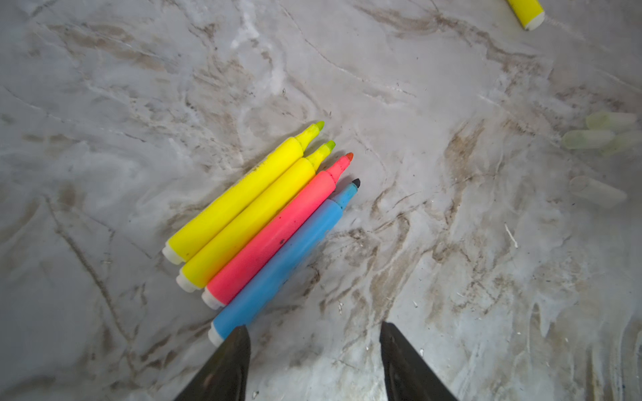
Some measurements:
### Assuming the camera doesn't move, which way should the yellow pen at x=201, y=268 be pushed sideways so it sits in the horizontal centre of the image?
right

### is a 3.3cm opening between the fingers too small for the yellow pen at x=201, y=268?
no

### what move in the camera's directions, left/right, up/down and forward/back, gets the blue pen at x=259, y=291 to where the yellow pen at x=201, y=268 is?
left by 3.0cm, then up by 1.3cm, then back by 0.3cm

